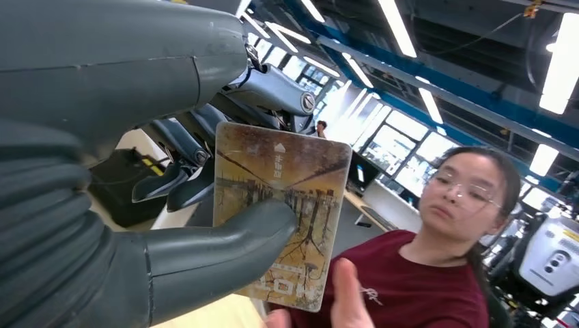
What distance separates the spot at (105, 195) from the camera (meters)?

Its depth is about 0.466 meters.

